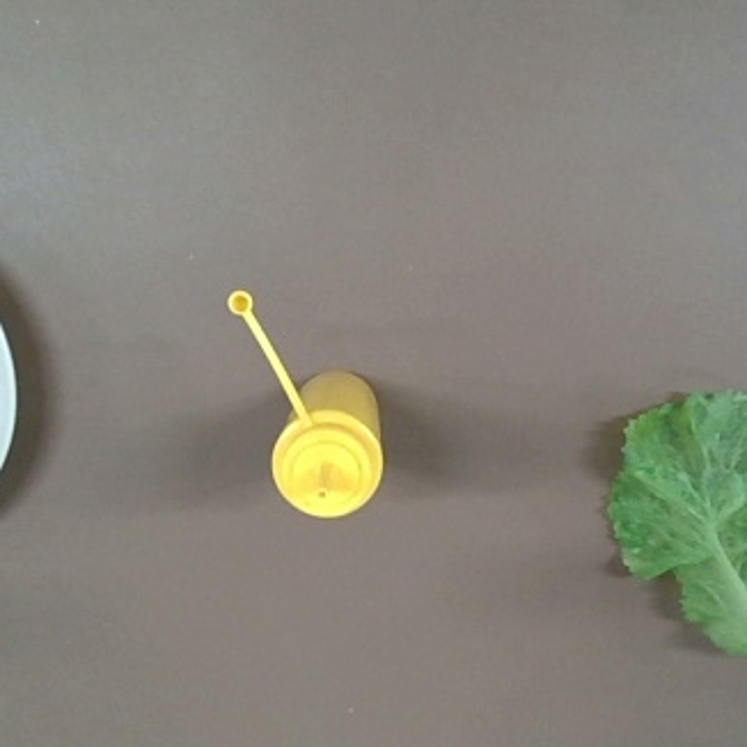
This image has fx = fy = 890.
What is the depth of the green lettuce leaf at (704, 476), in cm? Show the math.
True size ≈ 13.9 cm
Endpoints: (699, 626), (707, 394)
Size in pixels = sqrt((707 - 699)^2 + (626 - 394)^2) = 232 px
Distance = focal length * true size / size in pixels = 890 * 13.9 / 232 = 53.3 cm
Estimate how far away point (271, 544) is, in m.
0.538
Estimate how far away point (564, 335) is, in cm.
51.3
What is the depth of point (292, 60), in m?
0.475
